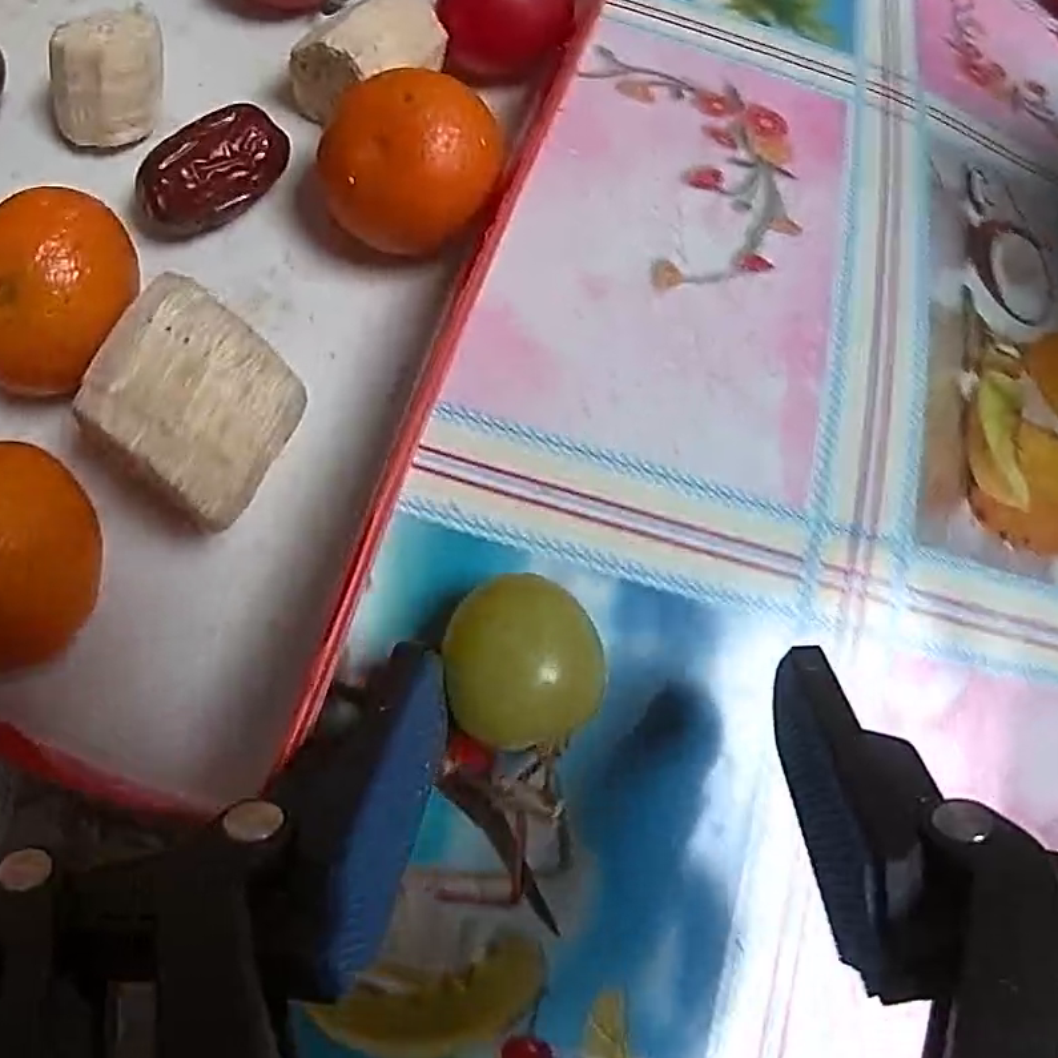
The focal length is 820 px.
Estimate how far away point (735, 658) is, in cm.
14.5
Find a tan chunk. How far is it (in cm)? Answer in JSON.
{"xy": [189, 394], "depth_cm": 10.5}
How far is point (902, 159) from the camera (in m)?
0.204
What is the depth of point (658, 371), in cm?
16.3
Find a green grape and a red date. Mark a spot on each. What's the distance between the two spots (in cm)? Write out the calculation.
Green grape: pixel (522, 646), depth ≈ 11.7 cm
Red date: pixel (218, 165), depth ≈ 13.6 cm
Offset in the image plane ≈ 10.3 cm
Depth offset = 13.6 - 11.7 = 1.9 cm
Total distance = √(offset in the image plane² + depth offset²) = √(10.3² + 1.9²) = 10.5 cm
